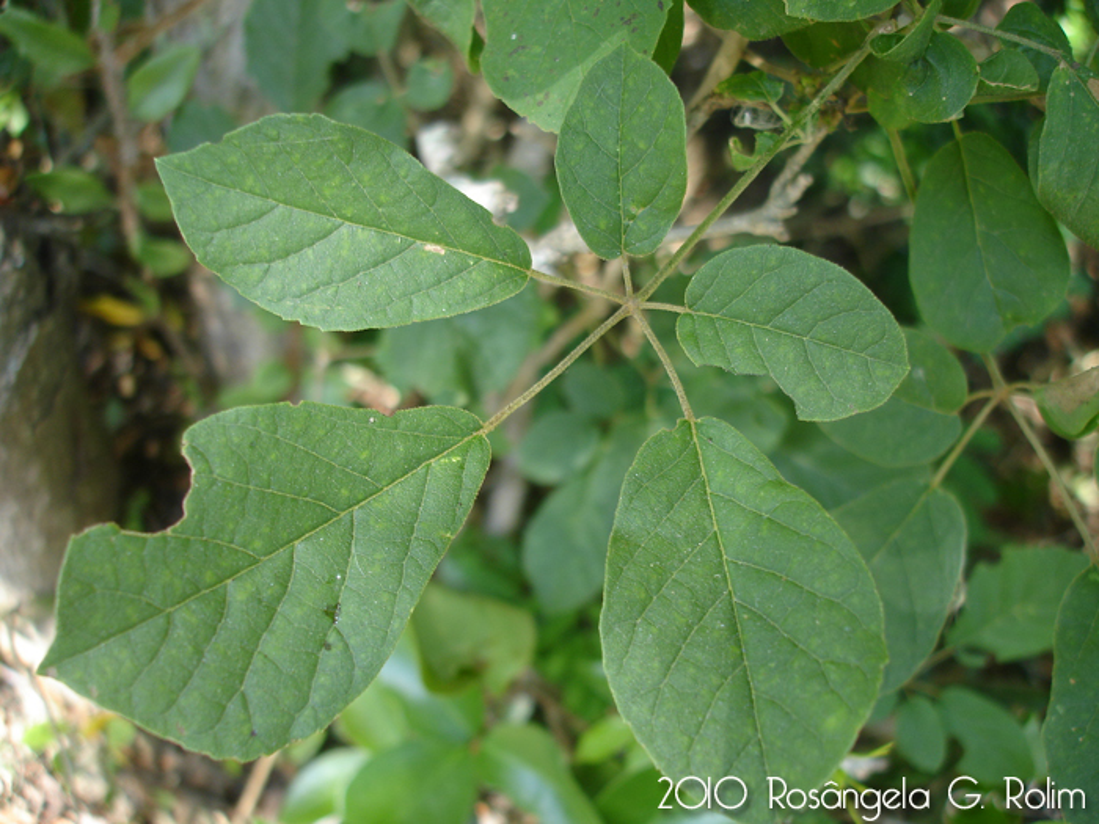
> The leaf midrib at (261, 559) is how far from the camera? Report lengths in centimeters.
Close to 14.1 centimeters.
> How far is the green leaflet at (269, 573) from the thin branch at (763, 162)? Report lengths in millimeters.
About 108 millimeters.
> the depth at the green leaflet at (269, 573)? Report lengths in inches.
5.6 inches, roughly.
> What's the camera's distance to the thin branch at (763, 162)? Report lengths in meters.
The camera is 0.157 meters from the thin branch at (763, 162).
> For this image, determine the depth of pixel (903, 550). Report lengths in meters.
I'd say 0.196 meters.
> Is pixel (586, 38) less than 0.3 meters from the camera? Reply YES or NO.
YES.
